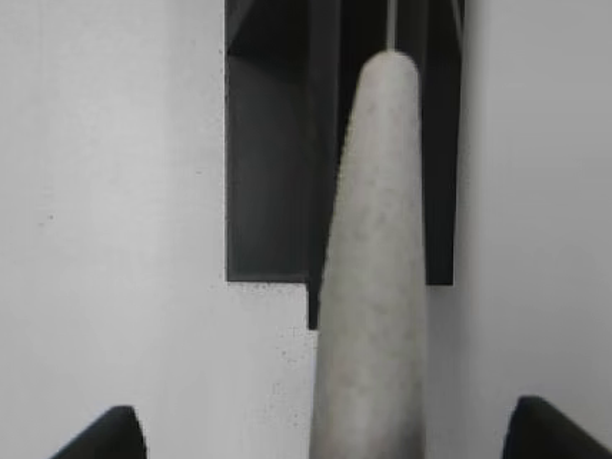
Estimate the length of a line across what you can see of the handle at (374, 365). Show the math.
Physical span ≈ 1.6 cm
Opposite edges: (317, 363), (424, 368)
Span in pixels = √((424 - 317)² + (368 - 363)²) = 107 px
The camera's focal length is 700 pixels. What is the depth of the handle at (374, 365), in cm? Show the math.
Distance from the camera = focal length × physical span / span in pixels = 700 × 1.6 / 107 = 10.5 cm
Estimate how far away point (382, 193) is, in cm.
10.0
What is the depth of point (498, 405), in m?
0.252
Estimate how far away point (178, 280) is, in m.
0.243
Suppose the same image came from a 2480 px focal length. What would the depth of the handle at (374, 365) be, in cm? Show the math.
Distance from the camera = focal length × physical span / span in pixels = 2480 × 1.6 / 107 = 37.1 cm
